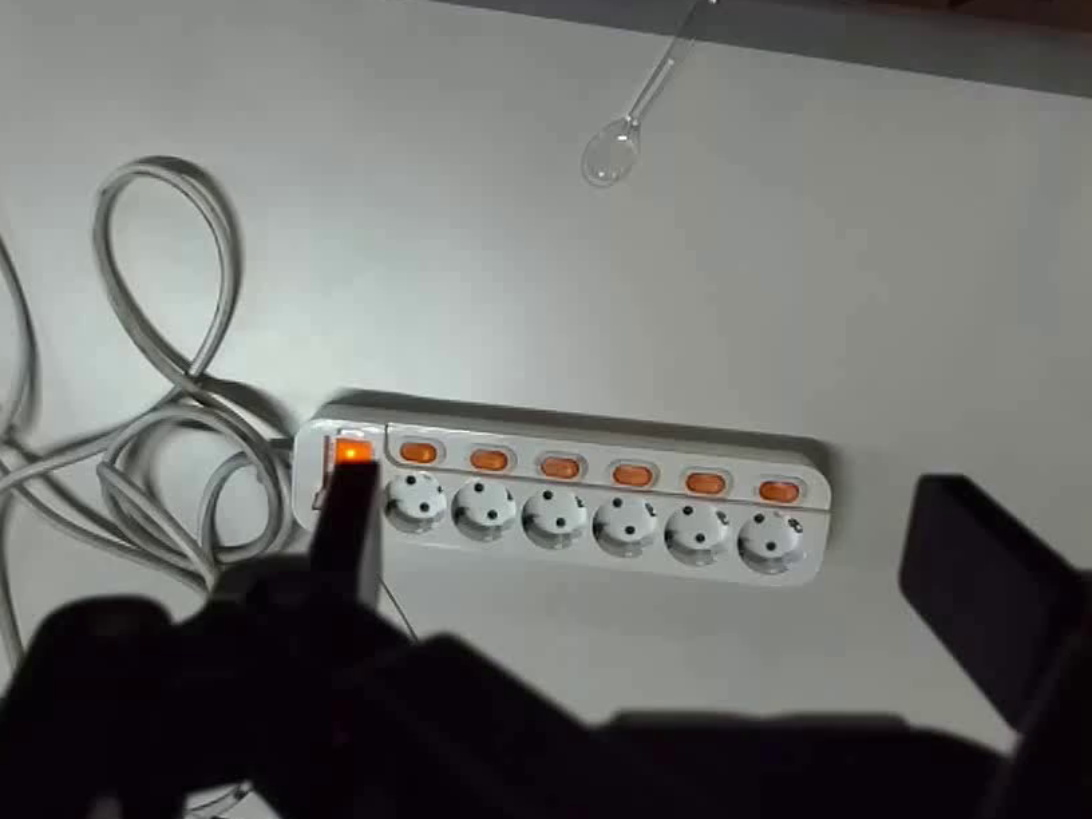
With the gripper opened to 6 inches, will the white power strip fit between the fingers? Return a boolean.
true
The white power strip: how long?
close to 12.4 inches
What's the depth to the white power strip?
It's about 22.5 inches away.
